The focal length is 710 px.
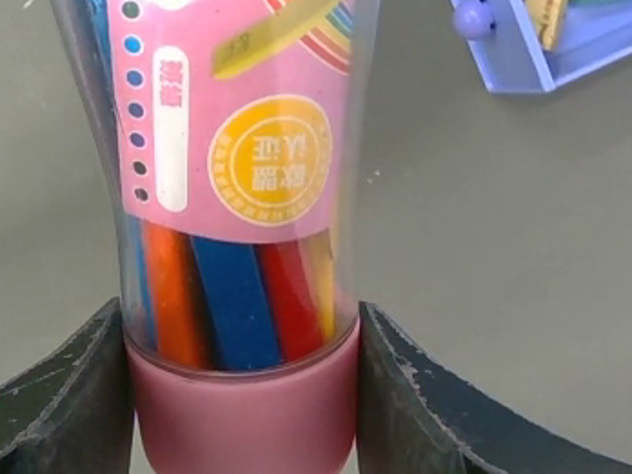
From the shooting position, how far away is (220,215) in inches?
3.97

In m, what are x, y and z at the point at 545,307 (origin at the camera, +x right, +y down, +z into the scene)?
(0.117, 0.036, 0.373)

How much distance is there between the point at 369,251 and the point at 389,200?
0.090ft

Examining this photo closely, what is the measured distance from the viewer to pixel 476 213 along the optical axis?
0.364 metres

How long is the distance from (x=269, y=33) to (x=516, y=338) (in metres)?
0.315

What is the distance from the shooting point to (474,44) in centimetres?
34.8

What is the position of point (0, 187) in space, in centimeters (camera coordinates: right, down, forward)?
(-16.1, -2.5, 35.1)

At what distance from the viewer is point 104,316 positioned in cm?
13.0

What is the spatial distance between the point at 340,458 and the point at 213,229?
0.056 metres

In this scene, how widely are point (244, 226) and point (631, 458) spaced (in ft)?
1.167

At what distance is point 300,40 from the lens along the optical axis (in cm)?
9.0

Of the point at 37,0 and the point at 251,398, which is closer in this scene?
the point at 251,398

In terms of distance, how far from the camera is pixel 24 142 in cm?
34.8

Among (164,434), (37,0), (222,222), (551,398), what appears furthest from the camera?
(551,398)

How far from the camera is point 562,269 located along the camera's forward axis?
1.215ft

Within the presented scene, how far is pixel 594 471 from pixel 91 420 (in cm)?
6.3

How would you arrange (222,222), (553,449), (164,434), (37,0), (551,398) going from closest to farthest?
(553,449) → (222,222) → (164,434) → (37,0) → (551,398)

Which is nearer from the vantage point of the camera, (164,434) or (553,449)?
(553,449)

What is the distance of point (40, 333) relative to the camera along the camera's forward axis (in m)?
0.364

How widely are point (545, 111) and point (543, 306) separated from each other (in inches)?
3.87

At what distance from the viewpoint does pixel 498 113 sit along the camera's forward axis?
0.357 meters

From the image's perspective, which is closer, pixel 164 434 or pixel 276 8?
pixel 276 8

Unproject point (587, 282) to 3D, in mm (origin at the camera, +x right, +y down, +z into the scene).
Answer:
(137, 23, 372)
